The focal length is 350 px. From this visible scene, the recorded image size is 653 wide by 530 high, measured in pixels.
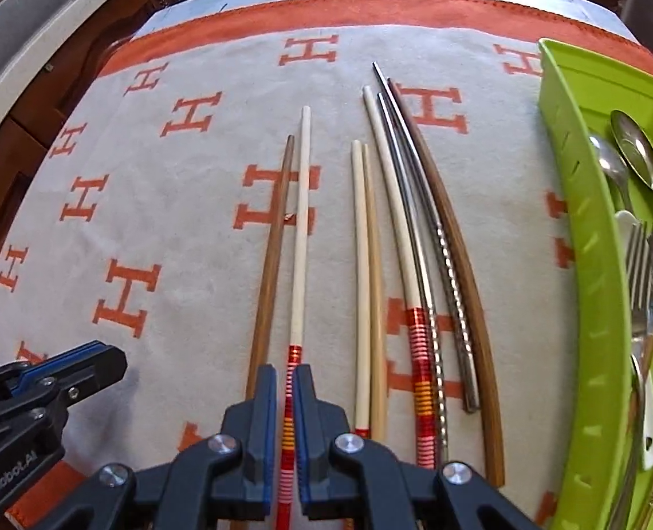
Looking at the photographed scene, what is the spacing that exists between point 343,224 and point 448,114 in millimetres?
102

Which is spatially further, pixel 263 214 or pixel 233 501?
pixel 263 214

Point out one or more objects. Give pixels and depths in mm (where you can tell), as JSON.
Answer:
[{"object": "green tray", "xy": [583, 301]}, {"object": "red-banded pale chopstick", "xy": [299, 232], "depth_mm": 176}, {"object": "orange-and-cream cloth", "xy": [176, 210], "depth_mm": 204}, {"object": "fork", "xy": [638, 279]}]

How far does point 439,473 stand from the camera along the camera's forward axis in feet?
0.219

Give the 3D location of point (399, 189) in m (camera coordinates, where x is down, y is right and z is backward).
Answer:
(-0.039, 0.038, -0.177)

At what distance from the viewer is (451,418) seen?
5.21 inches

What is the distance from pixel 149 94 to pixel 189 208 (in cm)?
16.6

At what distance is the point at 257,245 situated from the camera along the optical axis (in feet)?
0.598

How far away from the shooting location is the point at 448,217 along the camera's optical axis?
0.163 meters

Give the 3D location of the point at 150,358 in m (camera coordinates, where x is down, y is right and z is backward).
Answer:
(0.050, -0.094, -0.167)

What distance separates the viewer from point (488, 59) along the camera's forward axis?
21.2 cm

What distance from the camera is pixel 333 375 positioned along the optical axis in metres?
0.149

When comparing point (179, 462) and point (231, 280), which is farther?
point (231, 280)

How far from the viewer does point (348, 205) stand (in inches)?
7.16

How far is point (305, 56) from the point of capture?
0.244m

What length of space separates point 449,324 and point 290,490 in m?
0.101

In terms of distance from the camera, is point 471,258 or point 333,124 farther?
point 333,124

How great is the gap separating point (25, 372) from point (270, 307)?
0.124 meters
